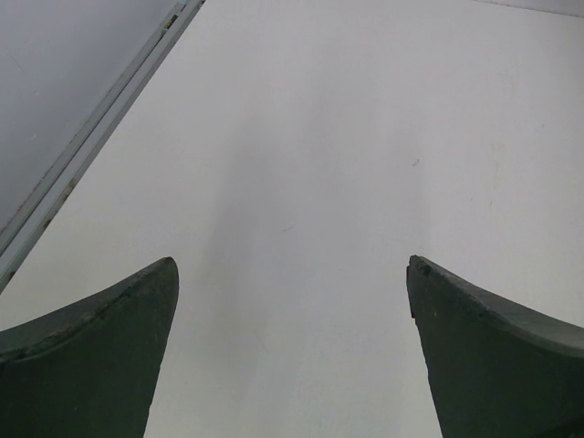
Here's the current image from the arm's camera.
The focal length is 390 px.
Is the spot at (x=559, y=35) out past 24cm from the camera? Write 1 for yes and 0 for no. -> 1
Which is further into the scene, the spot at (x=438, y=314) or the spot at (x=505, y=188)? Use a full sentence. -> Comparing the spot at (x=505, y=188) and the spot at (x=438, y=314), the more distant object is the spot at (x=505, y=188).
Depth estimate for the metal rail at (x=63, y=182), please. Use a full sentence. -> The scene depth at the metal rail at (x=63, y=182) is 30.7cm.
Check which of the spot at (x=144, y=108) and the spot at (x=169, y=382) is farther from the camera. Use a full sentence. -> Of the two, the spot at (x=144, y=108) and the spot at (x=169, y=382), the farther is the spot at (x=144, y=108).
How far from the camera would you say the spot at (x=200, y=217) is? Use a full sentence. -> The spot at (x=200, y=217) sits 27.2cm from the camera.
Is the spot at (x=56, y=242) less than 20cm out from the lens? Write 1 for yes and 0 for no. -> 0
